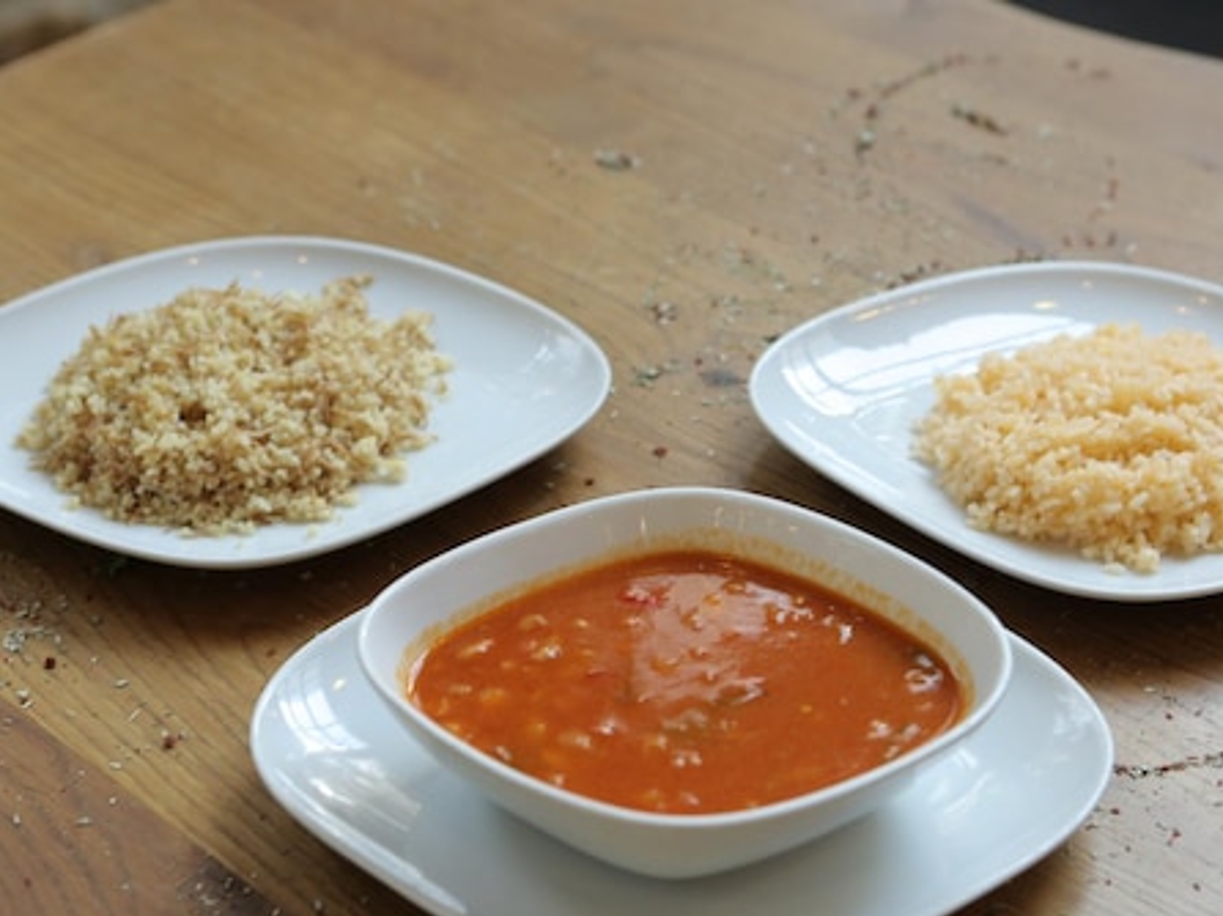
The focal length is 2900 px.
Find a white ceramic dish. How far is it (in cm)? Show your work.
Location: (697, 914)
Endpoints: (278, 799), (1051, 848)
Apparent size = √((1051 - 278)² + (848 - 799)²) = 775 px
Real size ≈ 18.8 cm
Distance from the camera = focal length × real size / apparent size = 2900 × 18.8 / 775 = 70.3 cm
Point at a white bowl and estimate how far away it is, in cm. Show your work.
Location: (659, 533)
Endpoints: (357, 648), (1010, 659)
Apparent size = √((1010 - 357)² + (659 - 648)²) = 653 px
Real size ≈ 16.6 cm
Distance from the camera = focal length × real size / apparent size = 2900 × 16.6 / 653 = 73.7 cm
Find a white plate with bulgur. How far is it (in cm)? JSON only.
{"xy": [1065, 314], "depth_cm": 91.8}
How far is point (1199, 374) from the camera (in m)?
0.84
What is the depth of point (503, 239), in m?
0.98
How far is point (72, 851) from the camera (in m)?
0.73
